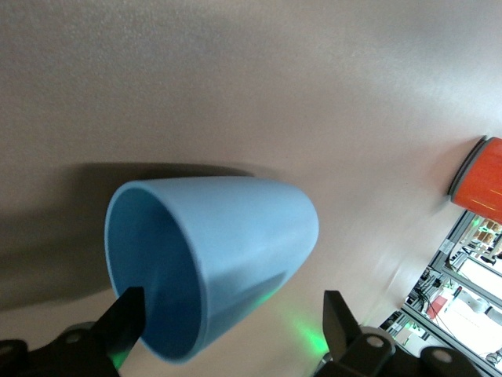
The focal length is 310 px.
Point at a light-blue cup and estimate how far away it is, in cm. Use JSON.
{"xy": [209, 245], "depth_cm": 11.6}
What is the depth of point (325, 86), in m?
0.216
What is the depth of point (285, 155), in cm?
22.3
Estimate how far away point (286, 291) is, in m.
0.356
